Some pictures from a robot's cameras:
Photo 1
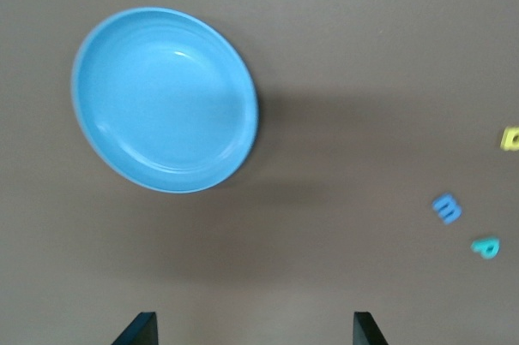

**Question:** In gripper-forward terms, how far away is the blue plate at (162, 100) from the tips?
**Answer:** 22.2 centimetres

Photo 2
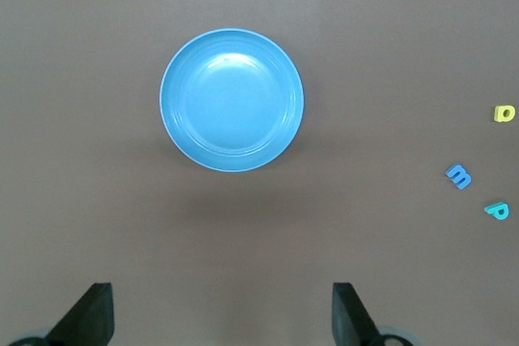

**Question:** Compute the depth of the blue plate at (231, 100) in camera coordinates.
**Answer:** 53.1 centimetres

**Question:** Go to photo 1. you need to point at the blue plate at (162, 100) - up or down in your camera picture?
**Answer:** up

